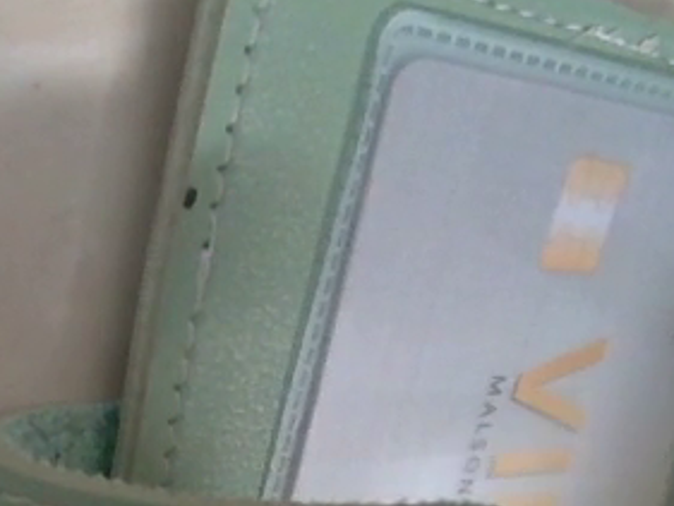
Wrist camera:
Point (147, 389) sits 7.3 centimetres from the camera.
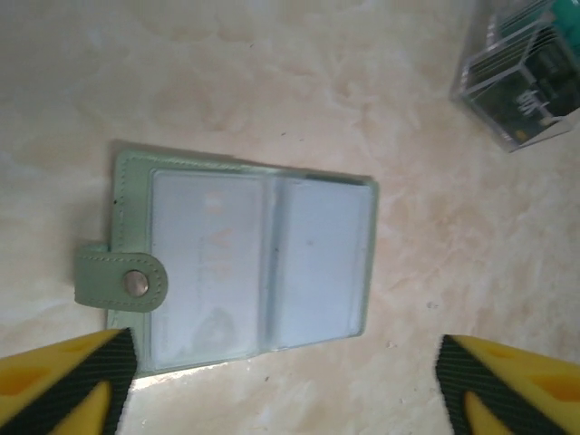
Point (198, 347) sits 17.7 centimetres from the camera.
